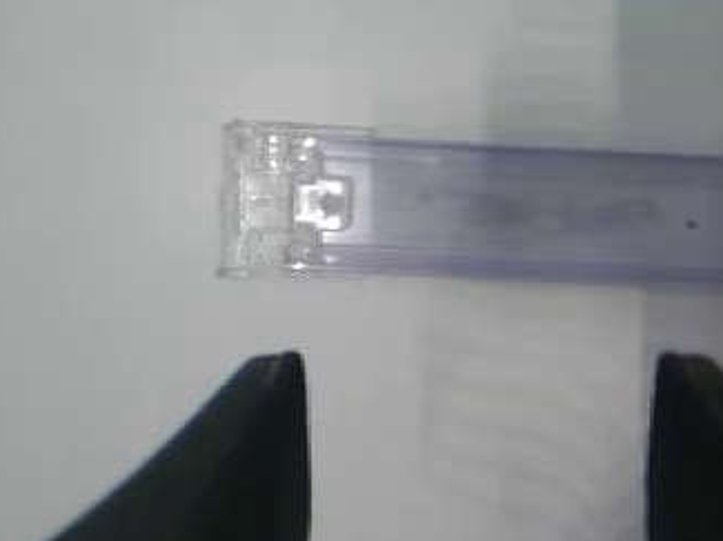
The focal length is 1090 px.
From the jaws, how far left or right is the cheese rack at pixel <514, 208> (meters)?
0.012 meters right
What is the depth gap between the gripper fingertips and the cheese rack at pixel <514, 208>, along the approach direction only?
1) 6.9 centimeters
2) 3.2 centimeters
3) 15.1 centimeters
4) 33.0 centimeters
3
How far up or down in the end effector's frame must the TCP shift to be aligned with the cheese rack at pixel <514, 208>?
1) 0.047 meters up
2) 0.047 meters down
2
